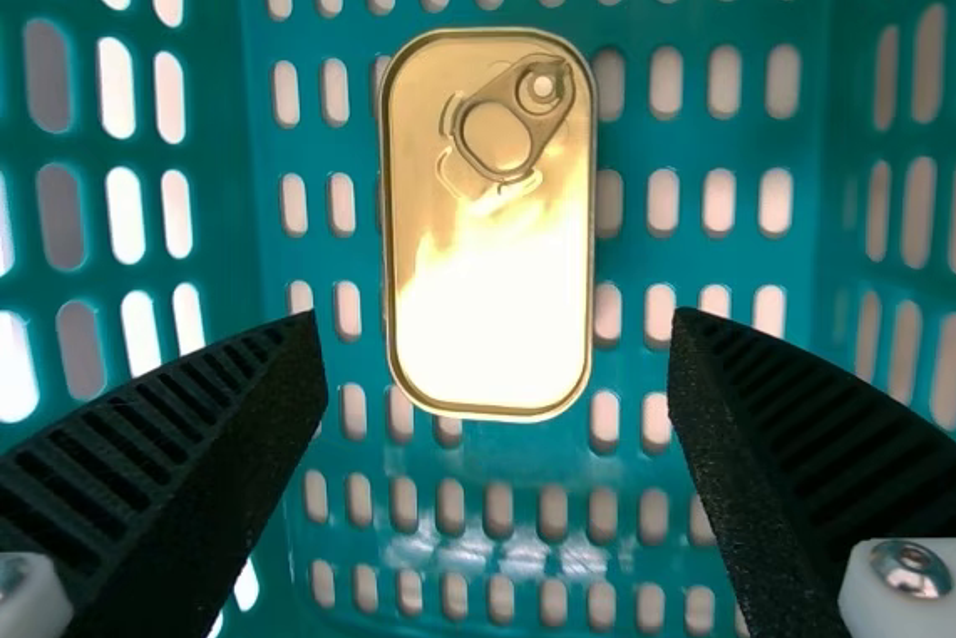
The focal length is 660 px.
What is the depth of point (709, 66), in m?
0.208
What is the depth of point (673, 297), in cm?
22.3
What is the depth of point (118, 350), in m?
0.187
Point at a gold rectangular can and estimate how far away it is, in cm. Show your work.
Location: (494, 288)
Opposite edges: (487, 29), (487, 419)
Span in pixels = 419 - 29 = 390 px
Actual span ≈ 10.6 cm
Depth = focal length × actual span / span in pixels = 660 × 10.6 / 390 = 17.9 cm
